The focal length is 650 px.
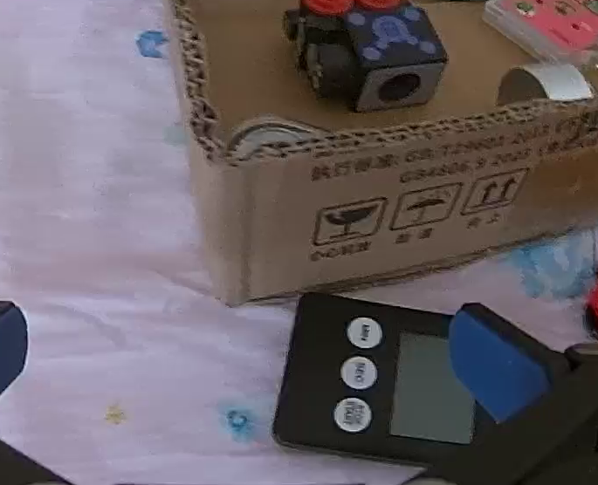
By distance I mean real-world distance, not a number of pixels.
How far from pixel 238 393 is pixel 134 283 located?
51mm

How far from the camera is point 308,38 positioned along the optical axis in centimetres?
23.2

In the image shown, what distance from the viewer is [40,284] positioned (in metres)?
0.206

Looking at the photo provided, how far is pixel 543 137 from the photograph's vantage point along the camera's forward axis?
0.573ft

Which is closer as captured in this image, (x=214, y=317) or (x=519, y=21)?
(x=214, y=317)

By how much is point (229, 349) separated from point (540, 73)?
0.461ft

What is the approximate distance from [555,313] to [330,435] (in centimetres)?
9.5

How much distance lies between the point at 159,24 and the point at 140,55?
23mm

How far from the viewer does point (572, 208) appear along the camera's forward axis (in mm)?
217

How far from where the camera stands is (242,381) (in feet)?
0.654

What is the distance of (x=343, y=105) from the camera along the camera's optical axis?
247mm

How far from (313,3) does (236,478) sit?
169mm

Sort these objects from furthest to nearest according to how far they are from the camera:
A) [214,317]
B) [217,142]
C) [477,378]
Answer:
[214,317] → [217,142] → [477,378]

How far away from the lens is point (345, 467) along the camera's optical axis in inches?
7.37

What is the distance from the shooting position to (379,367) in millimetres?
198

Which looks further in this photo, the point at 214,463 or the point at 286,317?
the point at 286,317

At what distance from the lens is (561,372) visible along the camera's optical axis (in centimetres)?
9.7

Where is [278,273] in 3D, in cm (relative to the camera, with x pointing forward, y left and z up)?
(19.7, 0.6, -0.9)

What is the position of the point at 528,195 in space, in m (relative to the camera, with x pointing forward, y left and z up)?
(0.200, -0.074, 0.013)

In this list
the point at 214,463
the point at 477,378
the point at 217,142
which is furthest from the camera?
the point at 214,463

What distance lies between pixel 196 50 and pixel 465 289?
0.123 metres

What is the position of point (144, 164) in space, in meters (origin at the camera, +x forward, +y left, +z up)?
(0.240, 0.058, 0.029)

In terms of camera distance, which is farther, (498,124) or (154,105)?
(154,105)
